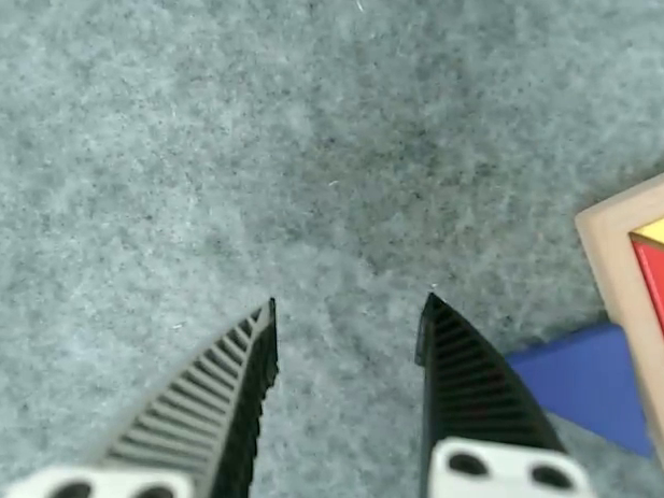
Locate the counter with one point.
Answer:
(312,121)

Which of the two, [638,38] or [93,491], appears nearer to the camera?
[93,491]

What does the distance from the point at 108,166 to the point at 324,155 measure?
0.06 metres

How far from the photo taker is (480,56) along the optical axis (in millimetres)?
127

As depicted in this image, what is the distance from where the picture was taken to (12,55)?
0.12m

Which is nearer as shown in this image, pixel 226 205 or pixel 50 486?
pixel 50 486

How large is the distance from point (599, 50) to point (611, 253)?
53mm

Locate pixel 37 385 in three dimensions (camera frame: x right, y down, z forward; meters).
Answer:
(-0.085, 0.039, 0.140)

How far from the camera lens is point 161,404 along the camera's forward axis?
0.09 m

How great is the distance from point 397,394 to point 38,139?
0.12 meters

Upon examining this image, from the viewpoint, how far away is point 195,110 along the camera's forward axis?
0.412ft

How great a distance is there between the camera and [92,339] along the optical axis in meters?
0.14

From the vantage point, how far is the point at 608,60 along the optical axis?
0.422 feet

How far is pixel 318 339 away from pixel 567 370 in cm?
7.0

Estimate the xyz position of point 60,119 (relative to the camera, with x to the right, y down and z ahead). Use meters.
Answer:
(-0.070, -0.033, 0.125)

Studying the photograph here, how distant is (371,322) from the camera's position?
140 mm

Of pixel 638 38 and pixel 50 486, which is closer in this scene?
pixel 50 486

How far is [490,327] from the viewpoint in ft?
0.47
